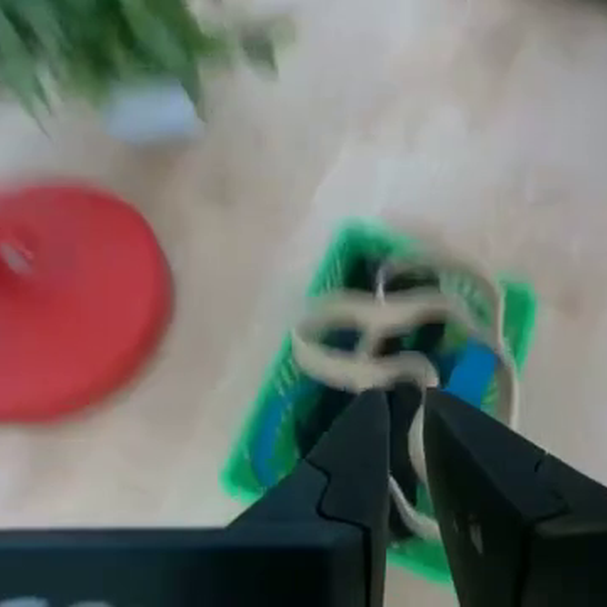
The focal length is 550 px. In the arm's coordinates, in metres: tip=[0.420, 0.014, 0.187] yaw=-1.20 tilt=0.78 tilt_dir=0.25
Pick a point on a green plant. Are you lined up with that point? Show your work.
Green plant: pixel (78, 48)
Going straight down, the gripper lands at: (326, 500)
Offset right in the image ≈ -0.130 m
Offset up in the image ≈ 0.194 m
Image right, in the arm's axes = (cos(yaw), sin(yaw)) = (cos(-1.20), sin(-1.20)) = (0.362, -0.932)
Image up, in the arm's axes = (-sin(yaw), cos(yaw)) = (0.932, 0.362)
Move = offset right × image right + offset up × image up = -0.130 × (0.362, -0.932) + 0.194 × (0.932, 0.362) = (0.134, 0.191) m
New position = tip + move = (0.420, 0.014) + (0.134, 0.191) = (0.554, 0.205) m
Distance to move = √(0.134² + 0.191²) = 0.233 m
Lined up (within 0.02 m)? 0.233 ≥ 0.02, so no
